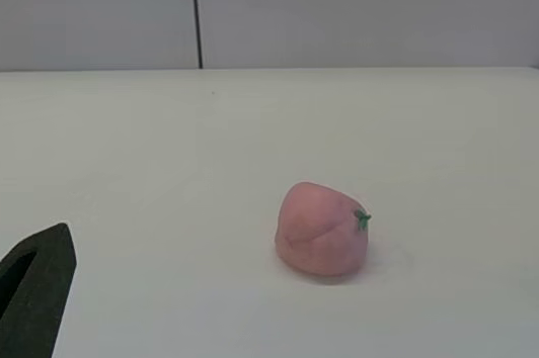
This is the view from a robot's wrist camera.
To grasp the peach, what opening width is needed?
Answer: 5.4 centimetres
